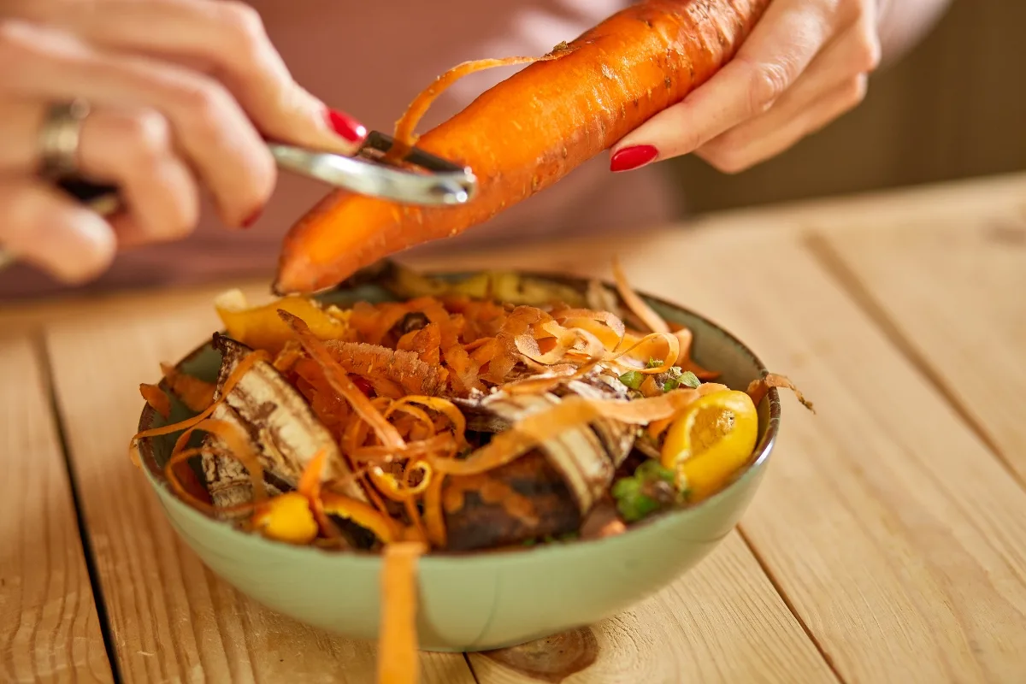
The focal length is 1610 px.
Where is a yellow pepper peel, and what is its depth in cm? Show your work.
Position in the image: (710, 442)
Endpoints: (677, 487), (745, 394)
Size in pixels = sqrt((745 - 677)^2 + (487 - 394)^2) = 115 px
True size: about 3.0 cm
Distance from the camera = focal length * true size / size in pixels = 1610 * 3.0 / 115 = 42.0 cm
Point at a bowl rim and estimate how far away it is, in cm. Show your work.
Position in the image: (504, 551)
Endpoints: (150, 484), (776, 422)
Size in pixels = sqrt((776 - 150)^2 + (484 - 422)^2) = 629 px
True size: about 15.6 cm
Distance from the camera = focal length * true size / size in pixels = 1610 * 15.6 / 629 = 39.9 cm
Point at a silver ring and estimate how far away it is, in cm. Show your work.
Position in the image: (61, 138)
Endpoints: (51, 178), (71, 101)
Size in pixels = sqrt((71 - 51)^2 + (178 - 101)^2) = 80 px
True size: about 1.8 cm
Distance from the camera = focal length * true size / size in pixels = 1610 * 1.8 / 80 = 36.2 cm
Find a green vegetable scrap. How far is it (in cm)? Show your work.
Position in the image: (645, 492)
Endpoints: (616, 504), (673, 478)
Size in pixels = sqrt((673 - 616)^2 + (504 - 478)^2) = 63 px
True size: about 1.5 cm
Distance from the camera = focal length * true size / size in pixels = 1610 * 1.5 / 63 = 38.3 cm
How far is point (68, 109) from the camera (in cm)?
37.1
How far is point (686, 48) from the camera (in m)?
0.489
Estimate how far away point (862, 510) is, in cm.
48.6
